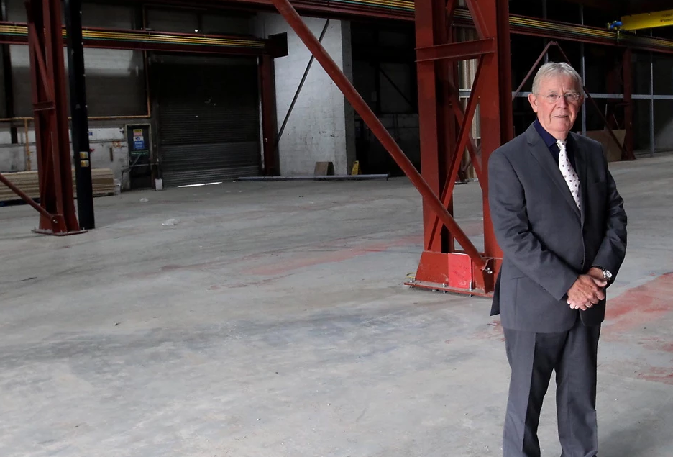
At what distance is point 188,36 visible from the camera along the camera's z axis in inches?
792

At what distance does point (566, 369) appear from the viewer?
287 centimetres

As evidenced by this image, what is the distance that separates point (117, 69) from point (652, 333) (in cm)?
1875

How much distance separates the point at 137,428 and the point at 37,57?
8.85 metres

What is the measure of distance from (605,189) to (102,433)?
107 inches

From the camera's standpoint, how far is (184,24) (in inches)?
874

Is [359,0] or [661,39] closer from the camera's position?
[359,0]

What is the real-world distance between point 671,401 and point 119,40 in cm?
1722

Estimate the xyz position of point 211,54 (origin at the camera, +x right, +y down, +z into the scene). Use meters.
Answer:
(-3.71, -5.19, 21.05)

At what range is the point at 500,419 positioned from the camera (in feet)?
12.2

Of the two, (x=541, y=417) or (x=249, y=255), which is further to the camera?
(x=249, y=255)

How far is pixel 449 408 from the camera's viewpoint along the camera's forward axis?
3.90 metres

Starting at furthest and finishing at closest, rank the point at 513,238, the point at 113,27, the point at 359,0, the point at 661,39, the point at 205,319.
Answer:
the point at 661,39
the point at 113,27
the point at 359,0
the point at 205,319
the point at 513,238

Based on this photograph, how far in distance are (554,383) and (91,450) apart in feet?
8.97

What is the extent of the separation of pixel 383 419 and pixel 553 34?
19.7m

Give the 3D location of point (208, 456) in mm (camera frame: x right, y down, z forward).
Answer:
(-604, 1057, 3477)

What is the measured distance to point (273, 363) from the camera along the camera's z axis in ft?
15.6

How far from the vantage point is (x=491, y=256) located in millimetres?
6528

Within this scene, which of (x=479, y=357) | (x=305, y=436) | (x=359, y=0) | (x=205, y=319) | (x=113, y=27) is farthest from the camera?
(x=113, y=27)

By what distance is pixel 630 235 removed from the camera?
9.42 metres

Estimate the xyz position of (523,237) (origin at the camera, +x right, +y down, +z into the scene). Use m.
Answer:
(0.69, 0.03, 2.69)

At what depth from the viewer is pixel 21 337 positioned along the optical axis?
5648mm

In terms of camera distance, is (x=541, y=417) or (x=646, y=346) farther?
(x=646, y=346)
